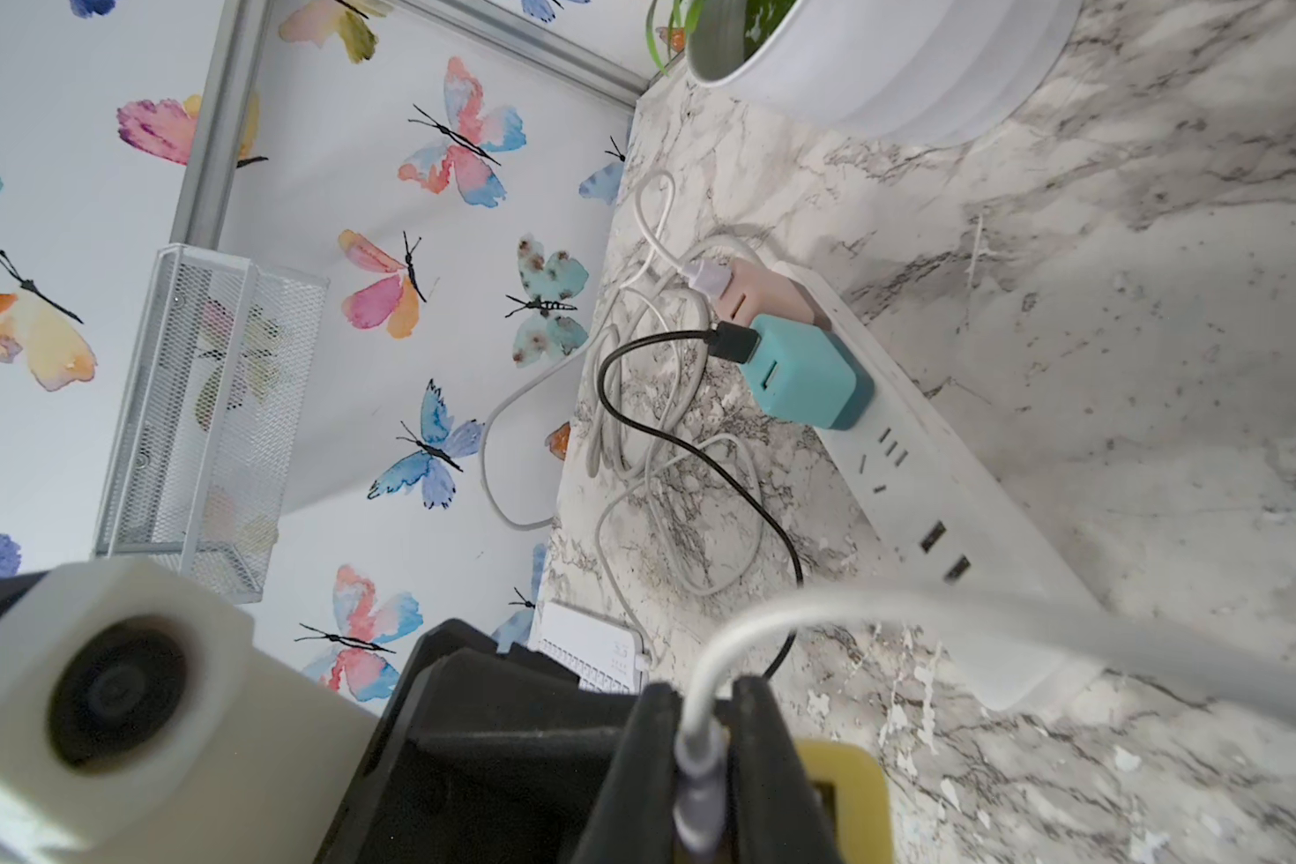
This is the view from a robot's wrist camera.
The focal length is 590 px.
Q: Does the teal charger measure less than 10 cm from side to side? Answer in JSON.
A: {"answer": true}
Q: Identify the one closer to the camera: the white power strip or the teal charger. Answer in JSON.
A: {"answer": "white power strip"}
